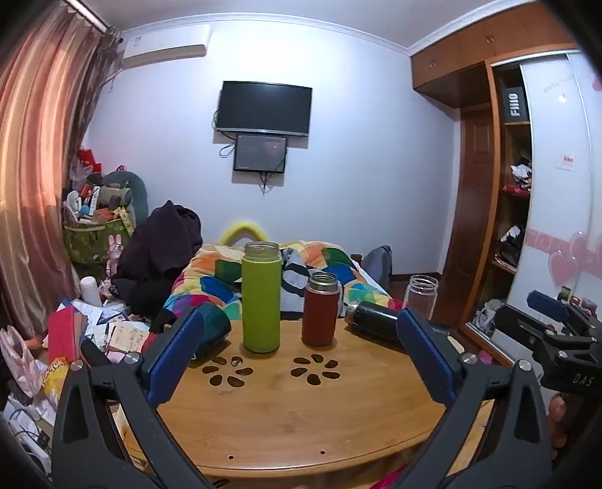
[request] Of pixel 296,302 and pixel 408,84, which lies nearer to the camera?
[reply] Pixel 296,302
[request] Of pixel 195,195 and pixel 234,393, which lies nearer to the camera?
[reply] Pixel 234,393
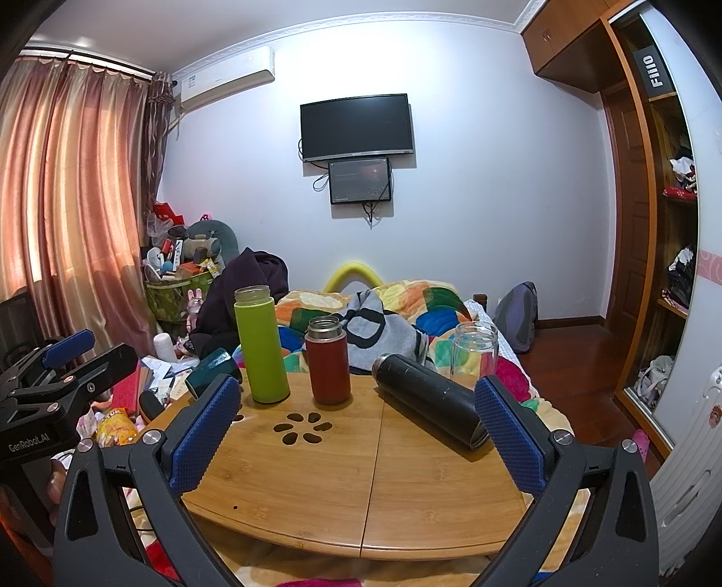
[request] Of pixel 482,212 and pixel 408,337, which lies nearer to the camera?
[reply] Pixel 408,337
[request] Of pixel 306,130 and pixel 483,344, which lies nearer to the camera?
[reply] Pixel 483,344
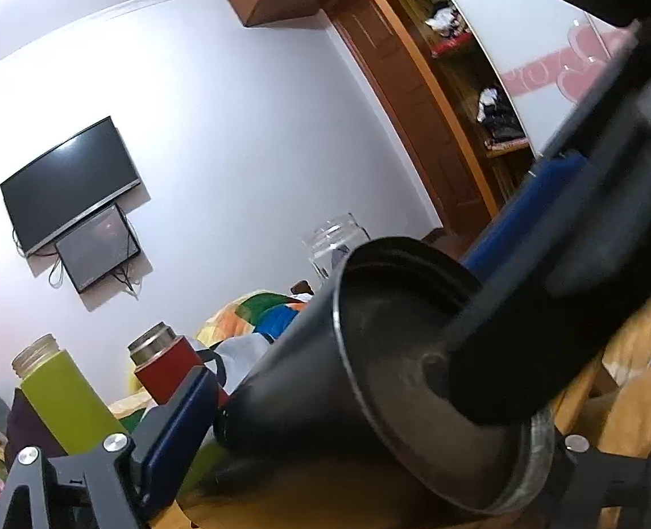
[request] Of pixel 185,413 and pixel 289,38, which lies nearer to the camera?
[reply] Pixel 185,413
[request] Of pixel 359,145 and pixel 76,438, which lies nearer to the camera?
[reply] Pixel 76,438
